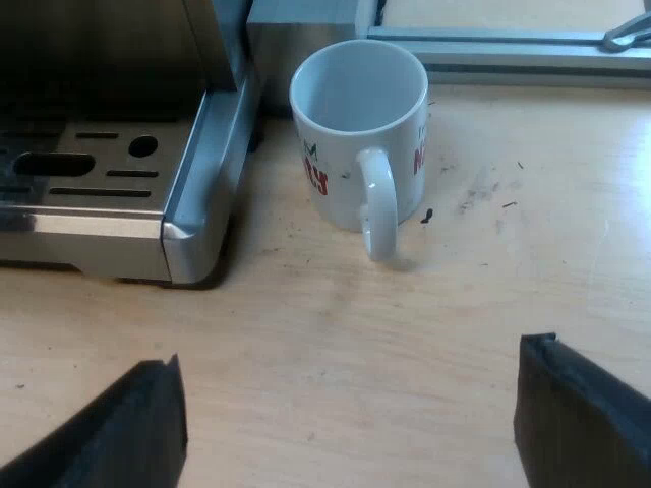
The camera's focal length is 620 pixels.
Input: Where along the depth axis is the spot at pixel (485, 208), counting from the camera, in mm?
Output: 427 mm.
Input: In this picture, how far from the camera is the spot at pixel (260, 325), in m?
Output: Roughly 0.392 m.
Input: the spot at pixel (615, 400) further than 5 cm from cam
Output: yes
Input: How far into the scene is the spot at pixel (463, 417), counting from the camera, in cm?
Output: Maybe 34.8 cm.
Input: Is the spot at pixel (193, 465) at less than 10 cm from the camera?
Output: no
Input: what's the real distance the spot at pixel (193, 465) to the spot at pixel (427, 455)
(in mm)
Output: It's about 129 mm.
